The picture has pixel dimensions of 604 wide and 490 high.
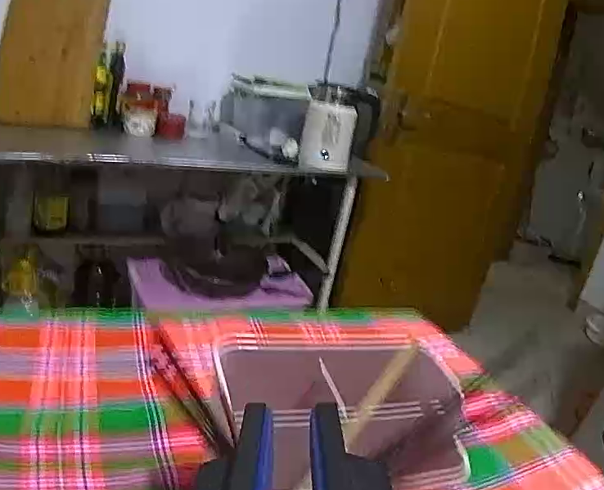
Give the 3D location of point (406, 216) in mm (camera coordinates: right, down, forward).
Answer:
(368, -104, 1757)

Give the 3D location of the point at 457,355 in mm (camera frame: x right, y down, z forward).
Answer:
(201, 140, 615)

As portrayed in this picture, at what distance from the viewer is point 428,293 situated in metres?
2.000

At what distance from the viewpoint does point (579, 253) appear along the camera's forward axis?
12.087 feet

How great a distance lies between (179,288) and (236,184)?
41.4 centimetres

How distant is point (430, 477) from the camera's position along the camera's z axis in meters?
0.261

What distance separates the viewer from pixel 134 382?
0.447m

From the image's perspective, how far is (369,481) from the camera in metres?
0.086

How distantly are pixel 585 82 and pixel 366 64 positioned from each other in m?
2.487

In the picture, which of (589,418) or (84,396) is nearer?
(84,396)

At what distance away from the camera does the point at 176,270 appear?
4.796 feet

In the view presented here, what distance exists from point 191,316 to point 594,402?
109.2 cm

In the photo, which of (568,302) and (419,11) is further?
(568,302)

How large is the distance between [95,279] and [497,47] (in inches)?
63.99

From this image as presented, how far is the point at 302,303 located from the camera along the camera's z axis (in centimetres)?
152.0

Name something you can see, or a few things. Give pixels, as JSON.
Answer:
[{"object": "wooden chopstick", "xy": [385, 388]}]

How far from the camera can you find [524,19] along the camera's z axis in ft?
5.466

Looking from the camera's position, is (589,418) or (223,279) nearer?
(589,418)
